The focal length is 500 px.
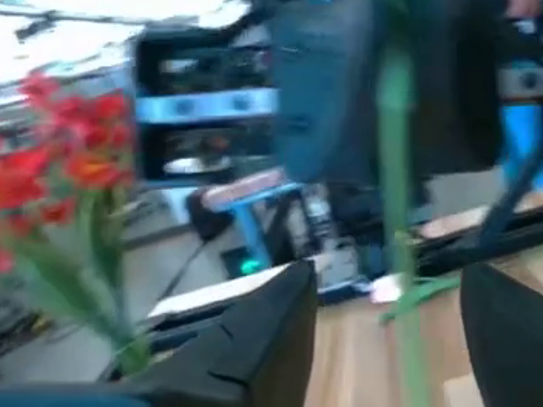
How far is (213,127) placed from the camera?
18.7 cm

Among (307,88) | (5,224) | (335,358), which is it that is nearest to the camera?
(307,88)

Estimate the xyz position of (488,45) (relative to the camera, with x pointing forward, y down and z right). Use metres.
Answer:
(0.151, -0.051, 0.069)

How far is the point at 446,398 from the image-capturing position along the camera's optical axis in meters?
0.424

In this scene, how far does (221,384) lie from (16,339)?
442.3 cm

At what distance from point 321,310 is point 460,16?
55.7 cm

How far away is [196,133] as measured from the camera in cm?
19.0

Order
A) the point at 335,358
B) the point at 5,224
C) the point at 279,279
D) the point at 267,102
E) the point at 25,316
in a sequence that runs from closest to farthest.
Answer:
the point at 279,279, the point at 267,102, the point at 5,224, the point at 335,358, the point at 25,316

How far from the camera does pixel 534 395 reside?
69 mm

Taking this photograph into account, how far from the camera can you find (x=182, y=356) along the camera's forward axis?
6.7 centimetres

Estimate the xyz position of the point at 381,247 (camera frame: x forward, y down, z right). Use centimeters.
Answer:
(63.3, 5.7, 14.3)

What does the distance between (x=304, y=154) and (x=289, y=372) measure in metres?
0.090

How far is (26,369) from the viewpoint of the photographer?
3.429m

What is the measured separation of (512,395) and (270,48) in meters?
0.126

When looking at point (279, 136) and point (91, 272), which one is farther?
point (91, 272)

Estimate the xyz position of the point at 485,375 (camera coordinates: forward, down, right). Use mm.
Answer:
(87, 32, 39)

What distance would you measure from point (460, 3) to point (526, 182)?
50.0 centimetres

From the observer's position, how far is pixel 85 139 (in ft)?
1.549

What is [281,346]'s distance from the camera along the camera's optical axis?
0.231 feet

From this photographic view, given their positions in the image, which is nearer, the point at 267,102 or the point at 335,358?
the point at 267,102

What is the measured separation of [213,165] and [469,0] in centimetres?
10.7

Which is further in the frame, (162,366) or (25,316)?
(25,316)

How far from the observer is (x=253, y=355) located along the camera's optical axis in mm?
66
